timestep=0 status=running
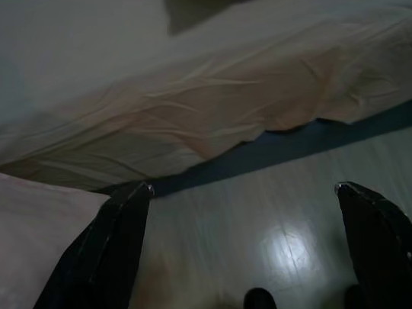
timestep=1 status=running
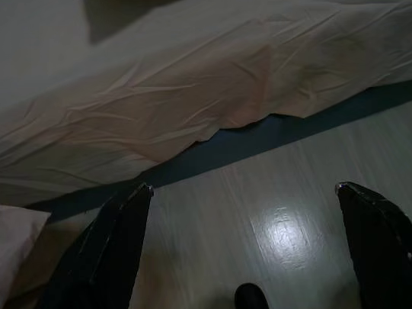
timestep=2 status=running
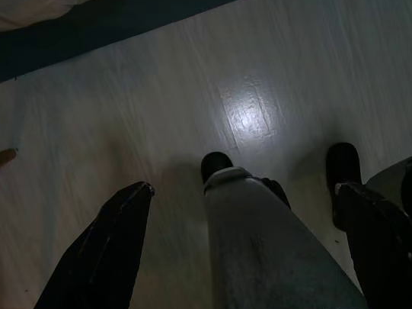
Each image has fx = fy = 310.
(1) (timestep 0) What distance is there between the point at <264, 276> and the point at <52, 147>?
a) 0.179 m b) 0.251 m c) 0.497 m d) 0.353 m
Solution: c
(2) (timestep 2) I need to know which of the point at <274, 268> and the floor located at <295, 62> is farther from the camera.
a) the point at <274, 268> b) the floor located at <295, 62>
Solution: b
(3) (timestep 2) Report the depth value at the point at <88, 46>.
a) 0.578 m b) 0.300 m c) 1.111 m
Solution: a
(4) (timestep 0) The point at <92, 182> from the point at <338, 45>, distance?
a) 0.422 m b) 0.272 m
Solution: a
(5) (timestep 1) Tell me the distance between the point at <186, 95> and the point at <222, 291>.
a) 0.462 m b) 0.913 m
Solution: a
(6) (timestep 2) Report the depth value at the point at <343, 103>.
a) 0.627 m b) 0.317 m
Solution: a
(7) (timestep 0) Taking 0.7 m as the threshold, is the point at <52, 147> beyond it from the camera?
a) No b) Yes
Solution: a
